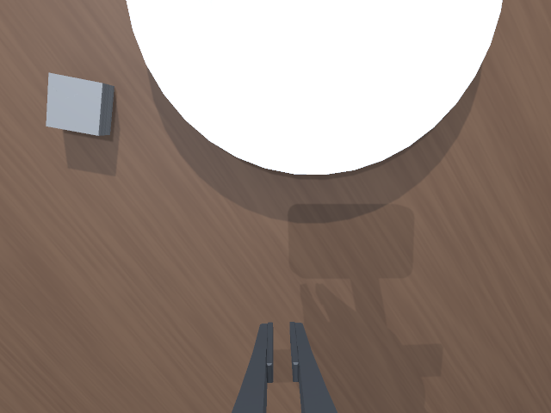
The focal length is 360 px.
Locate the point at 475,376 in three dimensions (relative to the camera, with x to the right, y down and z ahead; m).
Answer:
(0.163, 0.139, 0.295)

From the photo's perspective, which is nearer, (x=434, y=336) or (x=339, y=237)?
(x=339, y=237)

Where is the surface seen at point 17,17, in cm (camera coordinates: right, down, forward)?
(-15.8, -11.6, 22.2)

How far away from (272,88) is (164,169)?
0.091 metres

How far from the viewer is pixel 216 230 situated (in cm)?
25.8

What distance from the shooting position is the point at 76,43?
22.7cm

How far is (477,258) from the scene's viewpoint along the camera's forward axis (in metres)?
0.272

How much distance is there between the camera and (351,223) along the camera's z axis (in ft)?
0.856

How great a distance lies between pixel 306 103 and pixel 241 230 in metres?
0.098

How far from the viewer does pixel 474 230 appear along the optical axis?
26.6cm

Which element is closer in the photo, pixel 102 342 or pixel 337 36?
pixel 337 36

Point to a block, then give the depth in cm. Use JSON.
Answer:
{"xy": [79, 105], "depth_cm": 21.8}

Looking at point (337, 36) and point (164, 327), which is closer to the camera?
point (337, 36)

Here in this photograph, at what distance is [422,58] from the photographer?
0.228m

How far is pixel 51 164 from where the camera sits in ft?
0.795

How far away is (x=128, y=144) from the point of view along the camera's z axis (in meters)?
0.242

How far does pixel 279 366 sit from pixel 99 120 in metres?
0.219

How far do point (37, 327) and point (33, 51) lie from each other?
0.633 ft
